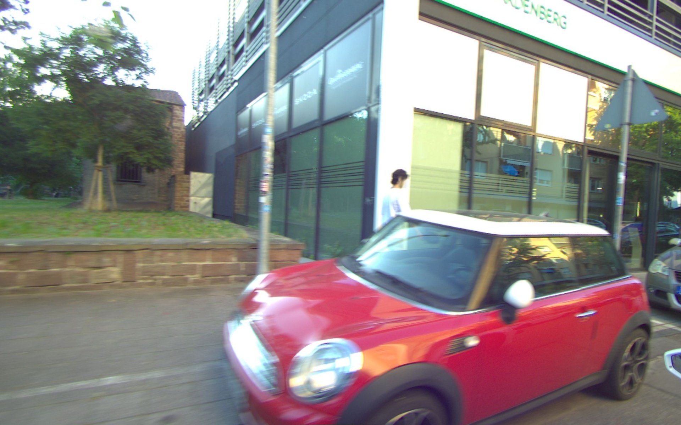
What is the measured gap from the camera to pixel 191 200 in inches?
657

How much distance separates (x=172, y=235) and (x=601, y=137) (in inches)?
1593

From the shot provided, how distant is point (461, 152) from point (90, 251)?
20.9 meters

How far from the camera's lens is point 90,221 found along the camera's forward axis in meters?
7.96

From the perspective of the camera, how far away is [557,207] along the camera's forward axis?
32046 millimetres

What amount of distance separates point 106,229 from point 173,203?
10.3 m

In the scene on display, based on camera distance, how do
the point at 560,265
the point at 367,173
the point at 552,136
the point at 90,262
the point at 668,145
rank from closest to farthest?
the point at 560,265
the point at 90,262
the point at 367,173
the point at 552,136
the point at 668,145

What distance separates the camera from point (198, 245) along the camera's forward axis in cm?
501

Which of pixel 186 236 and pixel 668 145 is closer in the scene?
pixel 186 236

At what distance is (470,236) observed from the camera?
238 cm

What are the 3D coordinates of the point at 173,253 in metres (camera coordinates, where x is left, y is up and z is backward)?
(2.41, -0.53, -4.95)

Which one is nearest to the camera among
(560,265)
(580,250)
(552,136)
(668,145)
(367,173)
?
(560,265)

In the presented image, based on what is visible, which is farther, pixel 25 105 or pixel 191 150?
pixel 191 150

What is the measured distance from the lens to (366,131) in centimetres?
580

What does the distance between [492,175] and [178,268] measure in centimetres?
2734

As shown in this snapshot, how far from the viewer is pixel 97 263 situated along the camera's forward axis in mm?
4540

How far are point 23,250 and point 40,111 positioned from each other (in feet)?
32.3

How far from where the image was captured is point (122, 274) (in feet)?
15.2

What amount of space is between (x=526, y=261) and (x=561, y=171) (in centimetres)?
3751

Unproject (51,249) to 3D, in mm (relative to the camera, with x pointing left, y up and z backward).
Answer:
(3568, -405, -4271)

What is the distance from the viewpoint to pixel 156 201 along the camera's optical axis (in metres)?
18.0

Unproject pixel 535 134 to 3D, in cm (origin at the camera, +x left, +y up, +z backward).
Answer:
(-411, 166, -748)
